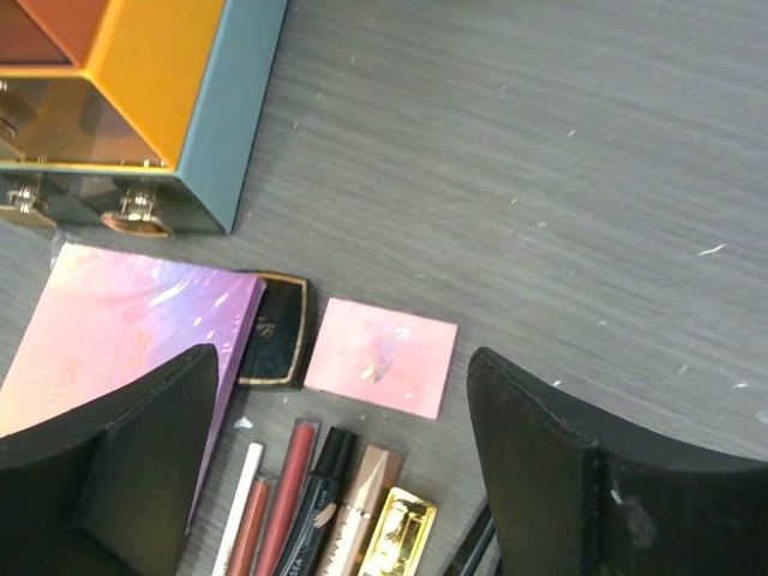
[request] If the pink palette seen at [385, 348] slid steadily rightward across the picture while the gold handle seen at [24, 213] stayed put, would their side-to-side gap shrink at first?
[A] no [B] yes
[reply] A
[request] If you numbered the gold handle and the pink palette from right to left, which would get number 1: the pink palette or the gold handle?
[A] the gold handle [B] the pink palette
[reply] B
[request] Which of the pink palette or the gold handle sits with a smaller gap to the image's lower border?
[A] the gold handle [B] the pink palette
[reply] B
